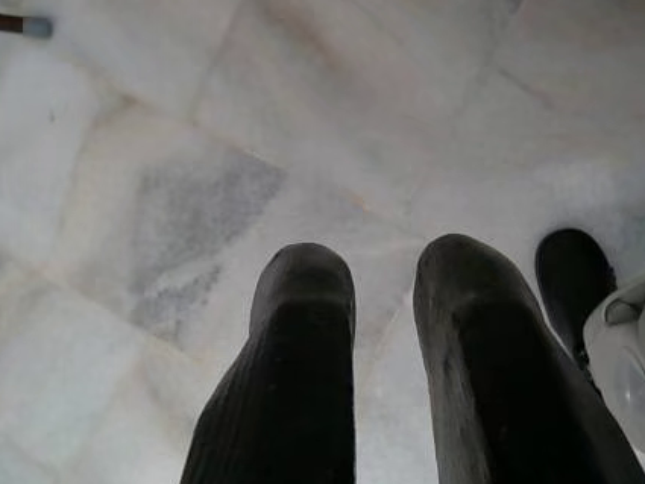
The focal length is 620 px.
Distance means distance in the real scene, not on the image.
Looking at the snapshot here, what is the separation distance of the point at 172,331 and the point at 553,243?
0.454m

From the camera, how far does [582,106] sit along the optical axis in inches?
24.31

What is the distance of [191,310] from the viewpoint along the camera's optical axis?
75.3cm

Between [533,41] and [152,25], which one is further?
[152,25]

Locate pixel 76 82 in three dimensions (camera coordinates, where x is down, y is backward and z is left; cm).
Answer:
(-20.1, -78.8, 31.0)

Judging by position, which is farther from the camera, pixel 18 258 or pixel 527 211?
pixel 18 258

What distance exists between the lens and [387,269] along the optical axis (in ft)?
2.225

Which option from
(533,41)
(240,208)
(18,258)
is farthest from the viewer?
(18,258)

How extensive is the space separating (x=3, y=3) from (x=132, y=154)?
0.291m

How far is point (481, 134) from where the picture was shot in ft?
2.112

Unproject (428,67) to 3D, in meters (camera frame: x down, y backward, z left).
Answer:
(-0.186, -0.656, -0.113)

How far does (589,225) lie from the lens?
2.037ft

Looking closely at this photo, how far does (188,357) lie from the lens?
75.9 cm

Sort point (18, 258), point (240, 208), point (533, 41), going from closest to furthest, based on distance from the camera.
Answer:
1. point (533, 41)
2. point (240, 208)
3. point (18, 258)

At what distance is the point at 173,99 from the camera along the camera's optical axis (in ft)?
2.437

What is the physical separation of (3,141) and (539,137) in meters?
0.676

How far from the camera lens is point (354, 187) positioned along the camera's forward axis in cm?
68.3

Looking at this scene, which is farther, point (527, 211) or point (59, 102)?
point (59, 102)

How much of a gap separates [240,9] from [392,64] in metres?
0.191

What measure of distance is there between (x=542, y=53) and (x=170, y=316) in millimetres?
517

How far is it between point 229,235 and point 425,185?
236 millimetres

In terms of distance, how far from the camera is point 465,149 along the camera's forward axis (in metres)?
0.649

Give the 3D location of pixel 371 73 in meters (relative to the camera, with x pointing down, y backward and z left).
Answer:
(-0.184, -0.673, -0.053)
